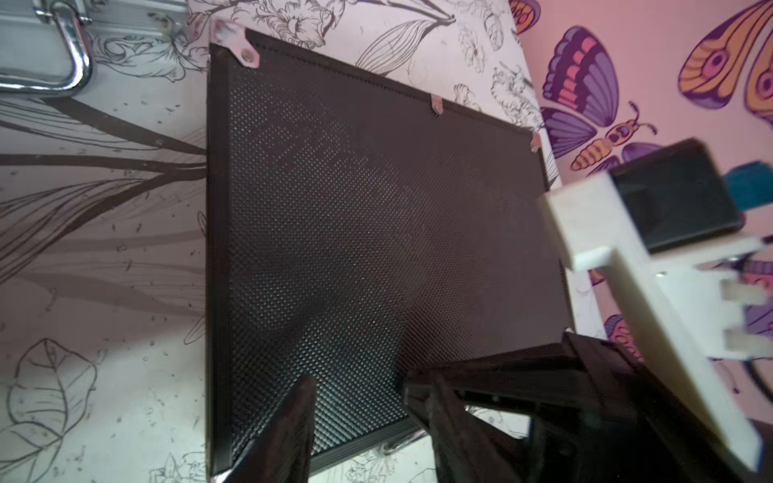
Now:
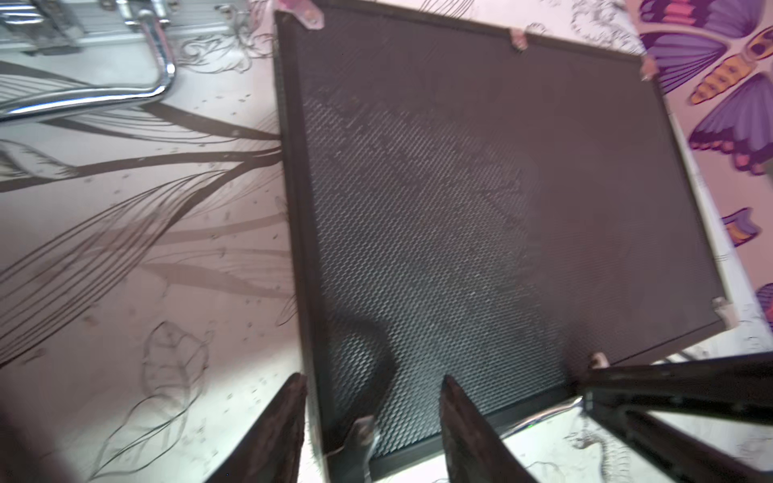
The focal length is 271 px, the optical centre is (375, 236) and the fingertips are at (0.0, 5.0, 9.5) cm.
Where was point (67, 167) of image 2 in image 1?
out of view
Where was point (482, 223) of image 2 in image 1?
[388, 260]
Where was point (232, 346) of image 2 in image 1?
[128, 366]
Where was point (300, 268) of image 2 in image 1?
[212, 283]
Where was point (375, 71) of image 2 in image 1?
[305, 114]
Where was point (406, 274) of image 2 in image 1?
[314, 302]
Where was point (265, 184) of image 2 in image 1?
[187, 199]
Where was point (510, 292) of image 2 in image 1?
[406, 321]
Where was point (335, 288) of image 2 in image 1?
[245, 310]
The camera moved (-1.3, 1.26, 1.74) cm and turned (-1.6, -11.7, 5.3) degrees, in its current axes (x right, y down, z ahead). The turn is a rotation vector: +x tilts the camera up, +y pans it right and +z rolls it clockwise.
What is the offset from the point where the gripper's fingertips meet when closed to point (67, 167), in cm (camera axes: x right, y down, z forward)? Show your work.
In image 1: out of view, so can't triangulate
Depth: about 13.6 cm
Right of the camera: about -15.5 cm
Down from the camera: about -3.3 cm
Offset = (right, down, depth) - fingertips = (-15.5, -3.3, 13.6) - (0.0, 5.0, 9.5) = (-15.5, -8.3, 4.1) cm
Is that point where the fingertips would close? no
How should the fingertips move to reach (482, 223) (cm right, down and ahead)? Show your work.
In image 1: (388, 260)
Lens distortion: small
With the camera's turn undone = (388, 260) rotated by (1.6, 11.7, -5.3) degrees = (447, 249)
Parallax in x = 447 - 482 = -35 px
Pixels from centre = 447 - 375 = 72 px
Depth = (focal length * move right - pixels from centre * move ahead) / parallax = (271 * (-1.3) - 72 * 1.74) / (-35) = (-352.3 - 125.28) / (-35) = -477.58 / (-35) = 13.6 cm
Right of the camera = (x - centre x) * depth / focal length = (482 - 375) * 13.6 / 271 = 5.4 cm
Down from the camera = (y - centre y) * depth / focal length = (223 - 236) * 13.6 / 271 = -0.7 cm
Offset = (right, down, depth) - fingertips = (5.4, -0.7, 13.6) - (0.0, 5.0, 9.5) = (5.4, -5.7, 4.1) cm
Is that point where the fingertips would close? no
